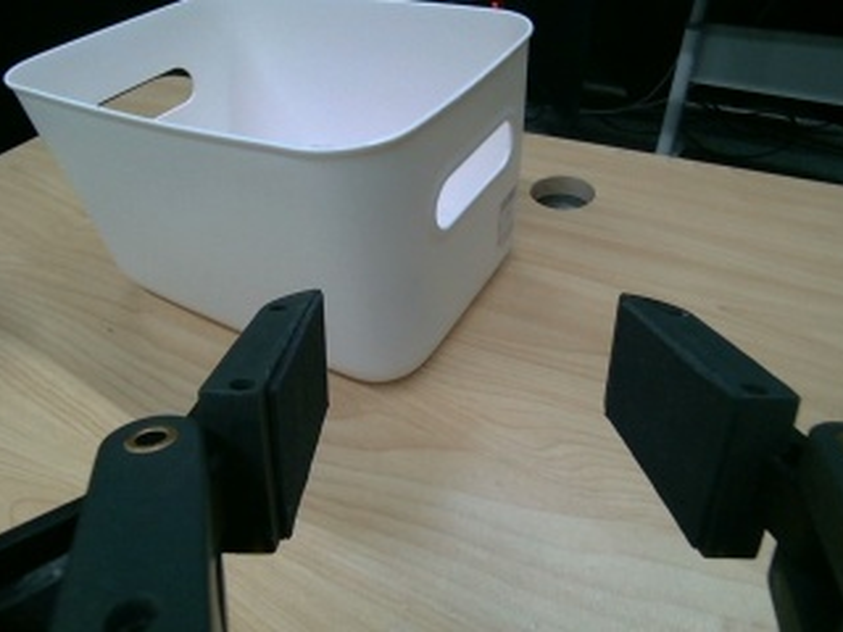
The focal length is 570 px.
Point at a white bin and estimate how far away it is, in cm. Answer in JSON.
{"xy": [322, 177], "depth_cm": 22.0}
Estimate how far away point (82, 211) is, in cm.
48.1
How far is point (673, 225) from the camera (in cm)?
40.8
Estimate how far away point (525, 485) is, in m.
0.266
